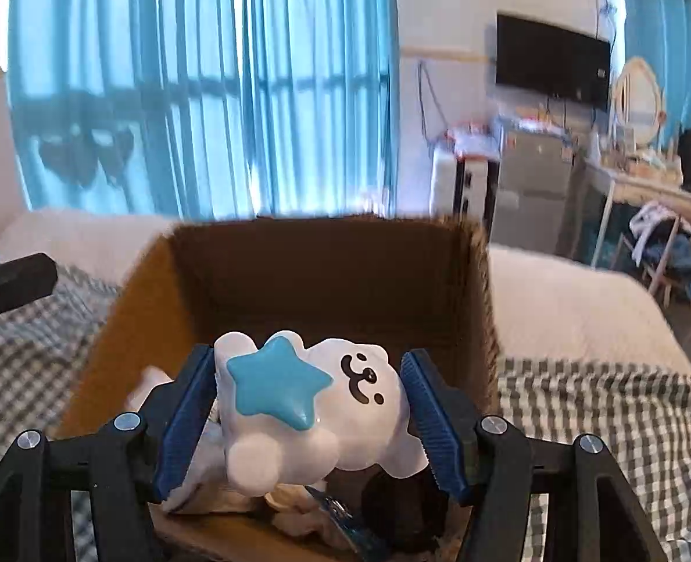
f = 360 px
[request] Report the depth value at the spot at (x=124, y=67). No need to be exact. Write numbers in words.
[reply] Thirty-six inches.
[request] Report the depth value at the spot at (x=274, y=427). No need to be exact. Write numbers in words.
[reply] Four inches.
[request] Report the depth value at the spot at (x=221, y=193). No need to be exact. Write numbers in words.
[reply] Seventy-three inches.
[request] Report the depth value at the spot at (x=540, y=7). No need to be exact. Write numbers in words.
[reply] Fifty inches.
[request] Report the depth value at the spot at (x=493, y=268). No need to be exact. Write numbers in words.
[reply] Nineteen inches.
